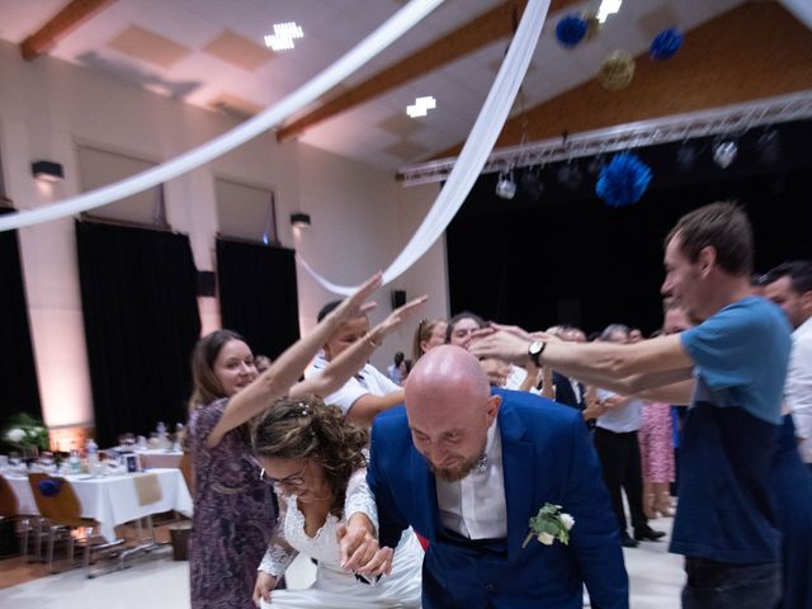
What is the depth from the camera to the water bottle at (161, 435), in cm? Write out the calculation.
Edges: (161, 421), (161, 449)
True size parallel to the image plane ≈ 30.1 cm
Size in the image = 449 - 421 = 28 px
Focal length ≈ 640 px
Depth = focal length × true size / size in the image = 640 × 30.1 / 28 = 688.0 cm
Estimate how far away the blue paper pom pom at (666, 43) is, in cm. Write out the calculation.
Edges: (649, 44), (682, 44)
True size parallel to the image plane ≈ 27.4 cm
Size in the image = 682 - 649 = 33 px
Depth = focal length × true size / size in the image = 640 × 27.4 / 33 = 531.4 cm
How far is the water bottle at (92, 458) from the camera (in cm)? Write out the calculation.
Edges: (90, 438), (94, 475)
True size parallel to the image plane ≈ 31.8 cm
Size in the image = √((94 - 90)² + (475 - 438)²) = 37 px
Depth = focal length × true size / size in the image = 640 × 31.8 / 37 = 550.1 cm
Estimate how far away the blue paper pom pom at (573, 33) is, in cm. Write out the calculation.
Edges: (571, 14), (571, 47)
True size parallel to the image plane ≈ 27.0 cm
Size in the image = 47 - 14 = 33 px
Depth = focal length × true size / size in the image = 640 × 27.0 / 33 = 523.6 cm
